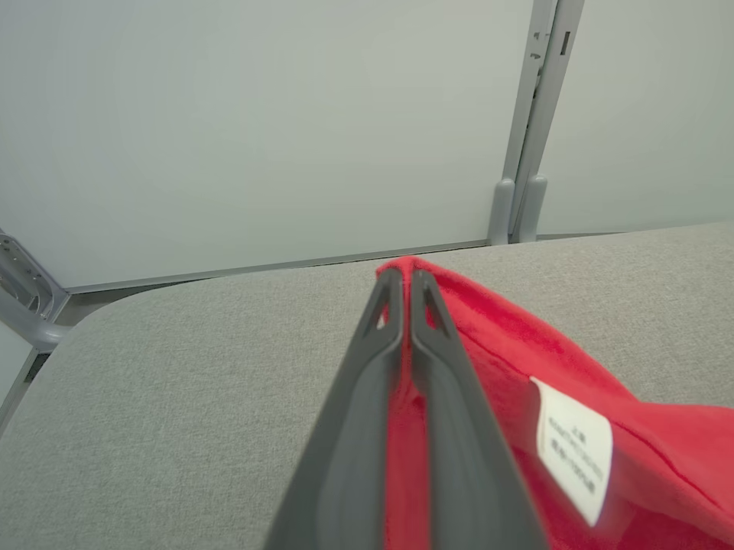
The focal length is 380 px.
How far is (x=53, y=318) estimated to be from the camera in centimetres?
78.4

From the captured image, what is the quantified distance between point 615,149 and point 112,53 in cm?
87.8

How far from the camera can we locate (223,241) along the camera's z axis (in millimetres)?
804

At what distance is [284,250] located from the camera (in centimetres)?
83.1

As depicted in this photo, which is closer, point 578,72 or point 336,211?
point 578,72

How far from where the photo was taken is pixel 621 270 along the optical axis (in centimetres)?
39.2

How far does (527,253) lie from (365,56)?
39.5 centimetres

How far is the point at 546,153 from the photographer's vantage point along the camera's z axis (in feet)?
2.28

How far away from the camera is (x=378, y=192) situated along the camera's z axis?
2.421 feet

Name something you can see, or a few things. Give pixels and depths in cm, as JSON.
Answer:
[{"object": "grey upright post", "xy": [524, 153], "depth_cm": 69.2}]

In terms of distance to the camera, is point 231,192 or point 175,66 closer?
point 175,66

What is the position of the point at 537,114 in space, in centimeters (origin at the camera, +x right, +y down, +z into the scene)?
(30.4, -28.9, 63.7)

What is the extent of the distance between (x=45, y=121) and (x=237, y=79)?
0.33m

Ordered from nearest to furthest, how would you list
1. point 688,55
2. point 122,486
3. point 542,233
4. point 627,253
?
1. point 122,486
2. point 627,253
3. point 688,55
4. point 542,233

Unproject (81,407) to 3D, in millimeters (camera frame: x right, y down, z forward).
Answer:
(-241, 112, 326)

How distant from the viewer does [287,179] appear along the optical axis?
2.320 feet

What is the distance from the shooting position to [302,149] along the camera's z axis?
2.196 ft

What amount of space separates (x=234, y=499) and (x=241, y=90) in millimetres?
569
